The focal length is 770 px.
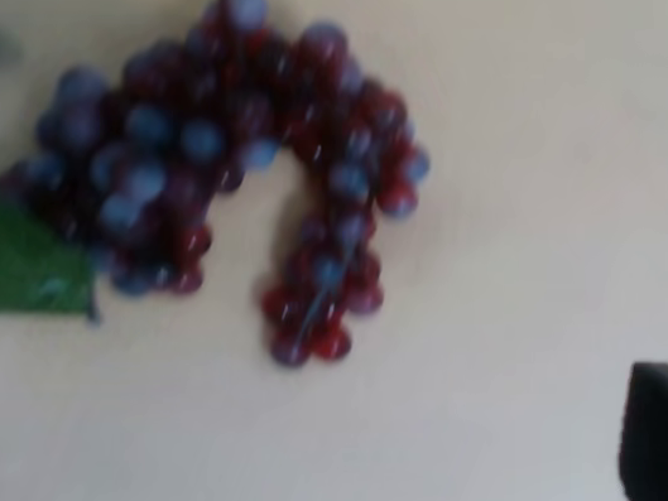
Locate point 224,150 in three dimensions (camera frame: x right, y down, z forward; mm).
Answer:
(-42, -38, 298)

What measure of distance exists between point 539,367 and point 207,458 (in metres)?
0.154

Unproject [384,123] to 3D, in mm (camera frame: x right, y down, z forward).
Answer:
(21, -52, 316)

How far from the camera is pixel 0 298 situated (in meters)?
0.297

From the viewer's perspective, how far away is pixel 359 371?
34.0 centimetres

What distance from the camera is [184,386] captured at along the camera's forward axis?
1.075ft

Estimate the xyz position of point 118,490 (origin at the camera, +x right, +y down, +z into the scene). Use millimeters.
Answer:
(-89, 99, 323)

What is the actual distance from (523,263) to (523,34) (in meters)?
0.104

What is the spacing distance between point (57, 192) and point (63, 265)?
0.092 ft

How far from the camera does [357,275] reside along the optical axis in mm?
326

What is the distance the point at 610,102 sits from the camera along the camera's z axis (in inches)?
14.21

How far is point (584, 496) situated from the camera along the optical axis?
0.356 metres

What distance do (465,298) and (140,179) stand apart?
154 millimetres

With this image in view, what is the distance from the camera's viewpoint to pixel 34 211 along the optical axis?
291mm

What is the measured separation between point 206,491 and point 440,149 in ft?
0.590

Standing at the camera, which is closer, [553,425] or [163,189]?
[163,189]

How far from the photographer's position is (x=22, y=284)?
11.48 inches

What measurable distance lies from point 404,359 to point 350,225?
0.069 meters

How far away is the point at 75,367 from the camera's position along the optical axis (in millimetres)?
321

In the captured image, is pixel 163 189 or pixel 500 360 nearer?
pixel 163 189

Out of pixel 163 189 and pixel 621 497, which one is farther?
pixel 621 497
